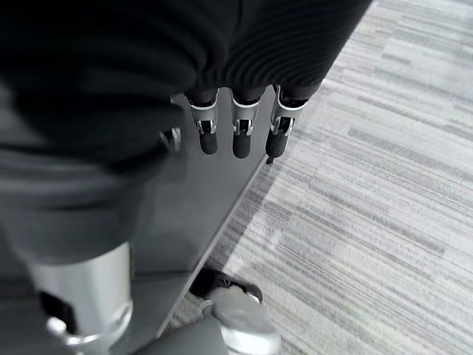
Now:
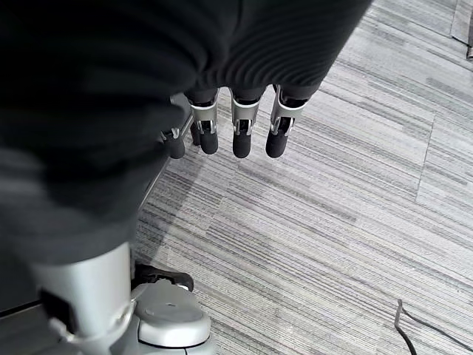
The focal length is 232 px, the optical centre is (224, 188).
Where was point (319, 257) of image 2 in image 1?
[400, 287]
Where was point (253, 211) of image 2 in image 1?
[324, 231]
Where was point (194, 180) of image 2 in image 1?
[264, 196]
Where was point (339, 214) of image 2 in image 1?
[424, 243]
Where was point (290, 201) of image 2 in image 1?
[365, 224]
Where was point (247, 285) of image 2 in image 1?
[318, 307]
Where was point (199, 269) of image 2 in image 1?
[267, 283]
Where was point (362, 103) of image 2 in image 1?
[447, 127]
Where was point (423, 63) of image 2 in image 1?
out of view
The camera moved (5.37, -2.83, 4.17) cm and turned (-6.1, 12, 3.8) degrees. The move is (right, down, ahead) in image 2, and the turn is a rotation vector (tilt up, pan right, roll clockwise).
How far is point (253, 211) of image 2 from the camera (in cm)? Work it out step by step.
Same point in image 1: (324, 231)
Lens distortion: small
With the camera's turn undone = (324, 231) rotated by (6.1, -12, -3.8) degrees = (271, 199)
Shift in x = 271 − 253 = 18 px
Pixels from centre = 271 − 224 = 47 px
Depth = (focal length × move right − pixels from centre × move ahead) / shift = (232 × 5.37 − 47 × 4.17) / 18 = (1245.84 − 195.99) / 18 = 1049.85 / 18 = 58.3 cm
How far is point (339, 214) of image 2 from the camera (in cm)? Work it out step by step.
Same point in image 1: (424, 243)
Lens distortion: small
With the camera's turn undone = (424, 243) rotated by (6.1, -12, -3.8) degrees = (351, 202)
Shift in x = 351 − 339 = 12 px
Pixels from centre = 351 − 224 = 127 px
Depth = (focal length × move right − pixels from centre × move ahead) / shift = (232 × 5.37 − 127 × 4.17) / 12 = (1245.84 − 529.59) / 12 = 716.25 / 12 = 59.7 cm
